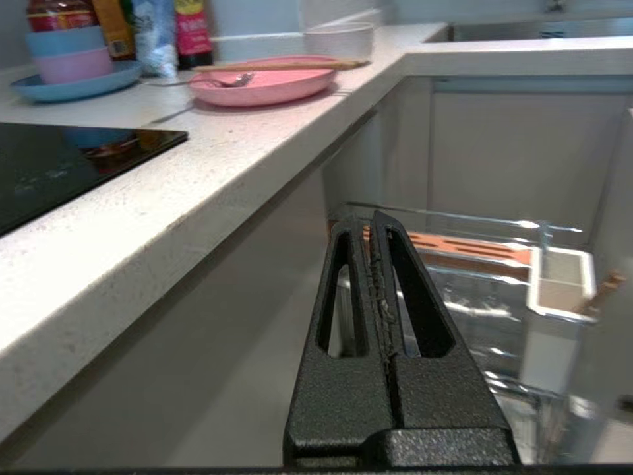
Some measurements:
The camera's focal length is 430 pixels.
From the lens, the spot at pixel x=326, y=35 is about 0.66 meters away.
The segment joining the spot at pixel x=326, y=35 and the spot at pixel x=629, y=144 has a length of 0.49 meters.
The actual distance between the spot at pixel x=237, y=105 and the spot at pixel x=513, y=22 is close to 0.93 meters.
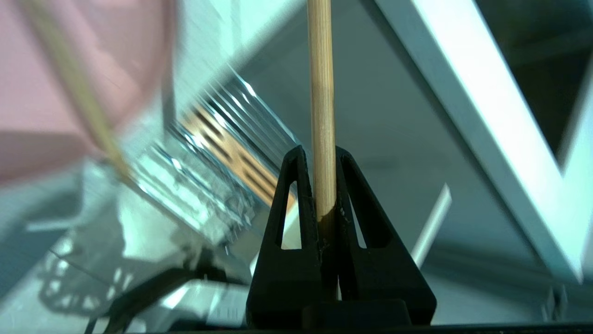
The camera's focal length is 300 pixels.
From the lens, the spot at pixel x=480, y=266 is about 0.74 meters away.
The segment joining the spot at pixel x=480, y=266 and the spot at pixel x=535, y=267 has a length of 0.12 meters.
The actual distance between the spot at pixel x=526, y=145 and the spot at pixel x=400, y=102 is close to 0.22 meters.
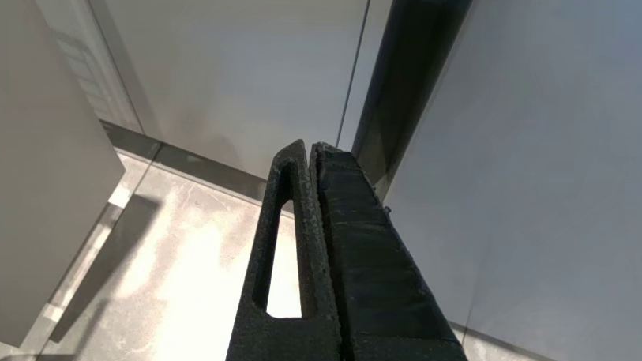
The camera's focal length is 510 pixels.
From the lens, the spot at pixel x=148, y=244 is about 0.82 meters away.
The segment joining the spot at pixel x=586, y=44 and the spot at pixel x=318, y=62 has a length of 0.25 meters.
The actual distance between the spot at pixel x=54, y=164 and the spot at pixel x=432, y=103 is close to 0.46 meters.
